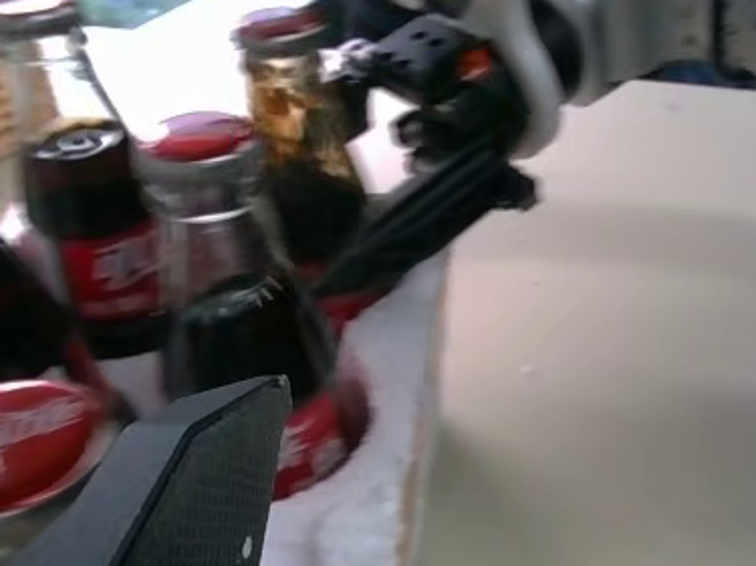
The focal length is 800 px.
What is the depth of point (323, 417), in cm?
20.8
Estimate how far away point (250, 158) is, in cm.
17.5
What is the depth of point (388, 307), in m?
0.253
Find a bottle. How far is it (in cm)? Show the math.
Pixel: (242, 319)
Opposite edges: (155, 136), (307, 487)
Apparent size = √((307 - 155)² + (487 - 136)²) = 382 px
Actual size ≈ 9.3 cm
Distance from the camera = focal length · actual size / apparent size = 800 · 9.3 / 382 = 19.5 cm
